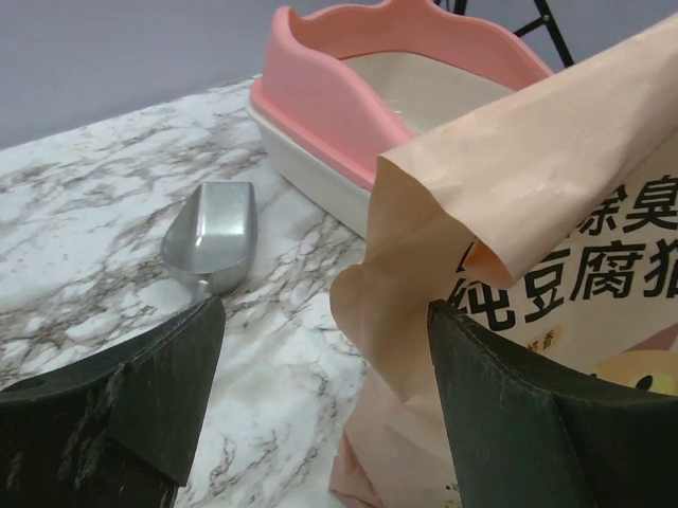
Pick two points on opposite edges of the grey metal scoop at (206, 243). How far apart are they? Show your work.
True span ≈ 8.1 cm
Edges: (162, 243), (255, 243)
Apparent span = 255 − 162 = 93 px
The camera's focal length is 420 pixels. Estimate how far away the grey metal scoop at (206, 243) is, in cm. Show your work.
Distance from the camera = focal length × true span / apparent span = 420 × 8.1 / 93 = 36.6 cm
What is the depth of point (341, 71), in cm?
34.0
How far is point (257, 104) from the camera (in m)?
0.423
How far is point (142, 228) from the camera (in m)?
0.421
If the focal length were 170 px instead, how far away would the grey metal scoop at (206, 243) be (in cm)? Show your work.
Distance from the camera = focal length × true span / apparent span = 170 × 8.1 / 93 = 14.8 cm
